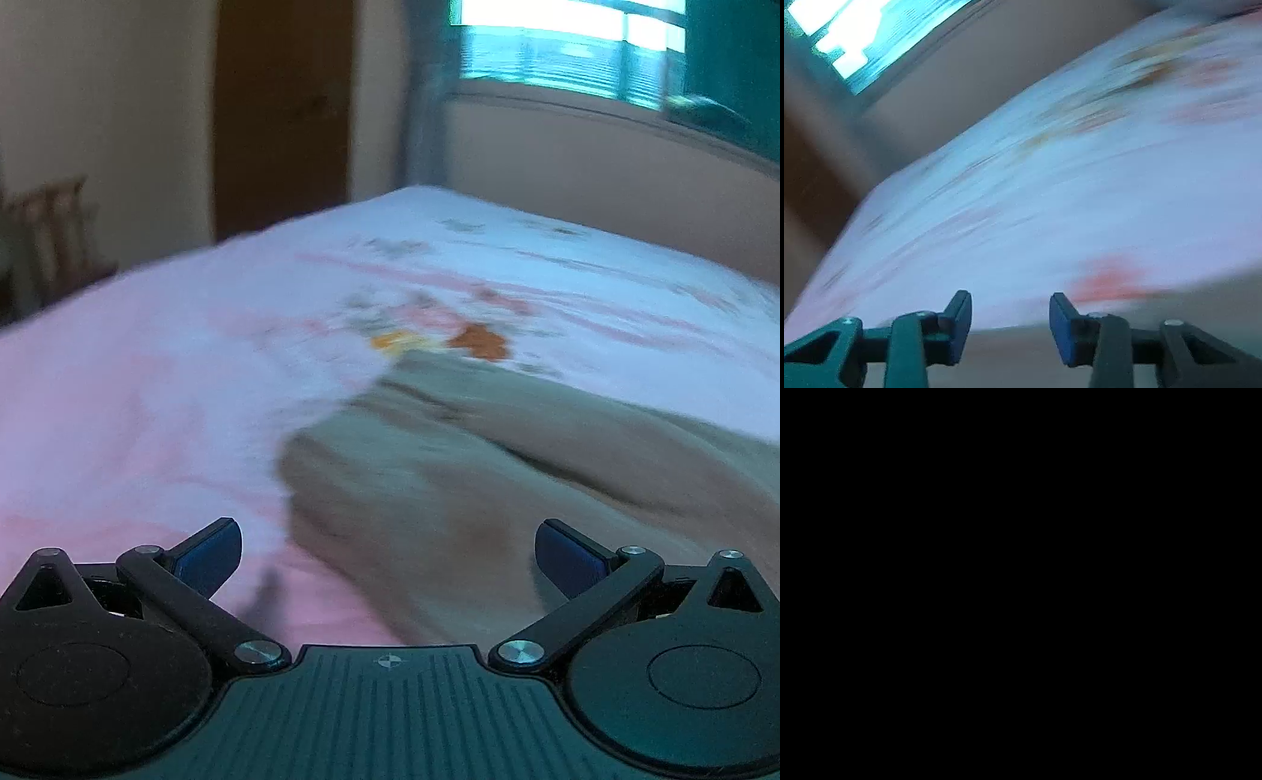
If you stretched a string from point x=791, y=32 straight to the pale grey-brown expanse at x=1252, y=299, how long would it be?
Between point x=791, y=32 and the pale grey-brown expanse at x=1252, y=299, the distance is 2.19 m.
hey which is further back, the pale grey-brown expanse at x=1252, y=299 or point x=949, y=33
Between the pale grey-brown expanse at x=1252, y=299 and point x=949, y=33, the one lying at greater depth is point x=949, y=33.
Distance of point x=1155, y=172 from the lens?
Point x=1155, y=172 lies at roughly 0.33 m from the camera.
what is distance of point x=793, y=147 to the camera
The distance from the camera to point x=793, y=147 comes out to 1.96 m.
